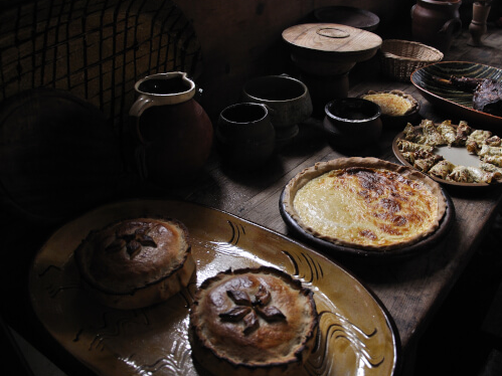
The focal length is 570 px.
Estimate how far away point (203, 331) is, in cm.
72.0
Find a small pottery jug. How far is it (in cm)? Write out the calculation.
Position in the image: (170, 129)
Opposite edges: (163, 73), (176, 182)
Size in pixels = √((176 - 163)² + (182 - 73)²) = 110 px
True size ≈ 18.4 cm
Distance = focal length × true size / size in pixels = 570 × 18.4 / 110 = 95.3 cm
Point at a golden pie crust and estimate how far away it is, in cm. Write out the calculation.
Position in the image: (365, 203)
Opposite edges: (285, 197), (444, 209)
Size in pixels = √((444 - 285)² + (209 - 197)²) = 159 px
True size ≈ 28.0 cm
Distance = focal length × true size / size in pixels = 570 × 28.0 / 159 = 100.4 cm
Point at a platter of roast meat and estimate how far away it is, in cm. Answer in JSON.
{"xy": [487, 94], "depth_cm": 135.0}
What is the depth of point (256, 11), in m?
1.303
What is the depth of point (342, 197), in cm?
101.3
